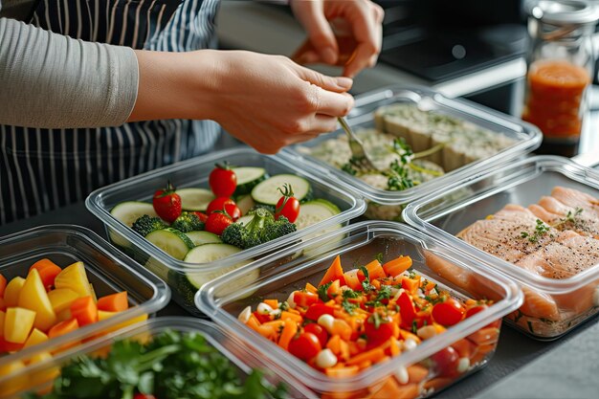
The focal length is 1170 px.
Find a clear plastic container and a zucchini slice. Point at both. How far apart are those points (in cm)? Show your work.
Clear plastic container: pixel (200, 180), depth: about 107.0 cm
Zucchini slice: pixel (278, 182), depth: about 103.4 cm
Difference across the image: about 7.2 cm
Depth difference = 107.0 - 103.4 = 3.6 cm
Total distance = sqrt(difference across the image^2 + depth difference^2) = sqrt(7.2^2 + 3.6^2) = 8.0 cm
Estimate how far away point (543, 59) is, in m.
1.137
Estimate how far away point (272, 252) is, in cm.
92.4
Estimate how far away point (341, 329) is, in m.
0.825
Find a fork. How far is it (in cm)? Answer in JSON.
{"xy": [357, 149], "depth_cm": 108.5}
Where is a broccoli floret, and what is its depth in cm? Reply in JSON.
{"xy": [257, 230], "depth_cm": 93.7}
